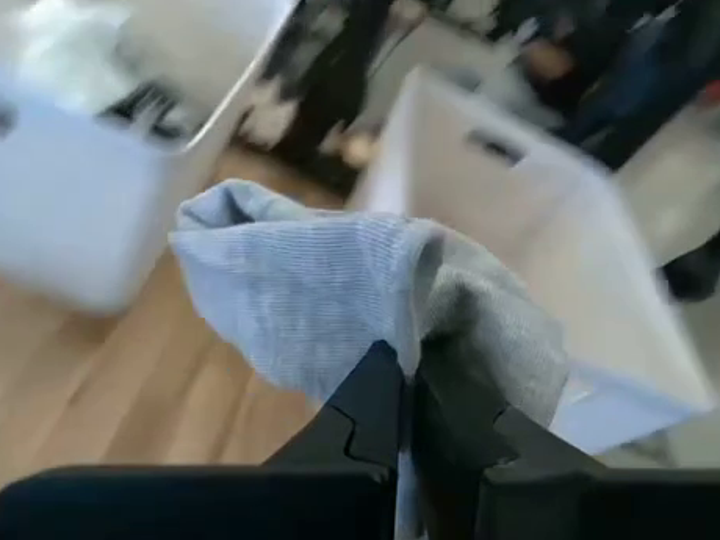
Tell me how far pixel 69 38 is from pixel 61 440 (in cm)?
33.3

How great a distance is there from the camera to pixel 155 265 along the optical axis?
0.51 metres

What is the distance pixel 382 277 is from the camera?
0.10 metres

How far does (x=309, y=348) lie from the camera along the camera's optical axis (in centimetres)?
11.9

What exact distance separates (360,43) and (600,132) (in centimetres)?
31.9

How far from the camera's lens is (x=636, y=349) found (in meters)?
0.50

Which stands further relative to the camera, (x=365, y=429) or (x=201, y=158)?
(x=201, y=158)

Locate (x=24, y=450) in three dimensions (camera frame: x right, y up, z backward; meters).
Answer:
(-0.244, -0.131, -0.361)

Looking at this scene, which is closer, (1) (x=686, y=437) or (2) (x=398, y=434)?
(2) (x=398, y=434)

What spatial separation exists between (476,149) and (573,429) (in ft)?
1.20

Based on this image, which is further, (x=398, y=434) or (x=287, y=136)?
(x=287, y=136)

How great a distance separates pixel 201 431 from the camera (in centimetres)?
43.0

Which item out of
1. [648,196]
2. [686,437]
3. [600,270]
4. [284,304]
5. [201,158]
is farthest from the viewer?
[648,196]

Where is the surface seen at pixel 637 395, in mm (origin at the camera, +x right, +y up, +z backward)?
(216, -97, -390)

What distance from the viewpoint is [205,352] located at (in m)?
0.48

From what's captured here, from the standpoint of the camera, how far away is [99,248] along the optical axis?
15.14 inches

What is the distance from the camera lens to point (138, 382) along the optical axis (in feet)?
1.42

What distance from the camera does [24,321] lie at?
16.51 inches

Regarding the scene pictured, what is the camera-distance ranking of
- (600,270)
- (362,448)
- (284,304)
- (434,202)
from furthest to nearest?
(434,202) → (600,270) → (284,304) → (362,448)

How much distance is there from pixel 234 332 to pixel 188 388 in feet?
1.15

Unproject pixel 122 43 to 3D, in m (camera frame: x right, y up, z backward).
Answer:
(-0.215, 0.206, -0.459)

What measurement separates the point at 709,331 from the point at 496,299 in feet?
12.02

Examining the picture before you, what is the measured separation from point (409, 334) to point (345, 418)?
0.104ft
